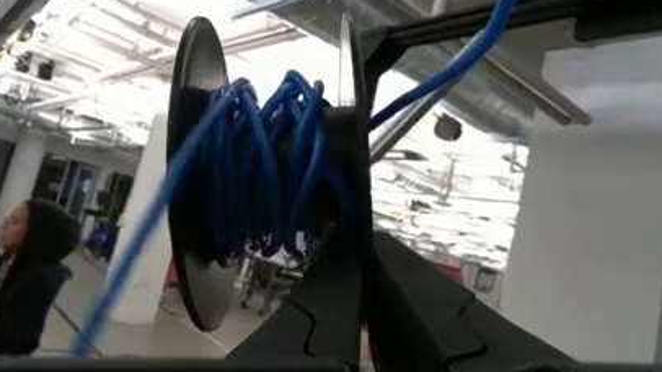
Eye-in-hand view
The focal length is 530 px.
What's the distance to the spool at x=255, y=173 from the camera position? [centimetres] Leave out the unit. 11.2
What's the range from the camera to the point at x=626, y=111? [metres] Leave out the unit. 3.375
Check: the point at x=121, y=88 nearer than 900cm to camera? yes
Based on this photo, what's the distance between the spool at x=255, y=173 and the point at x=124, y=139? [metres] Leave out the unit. 5.549
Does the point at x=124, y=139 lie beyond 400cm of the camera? yes
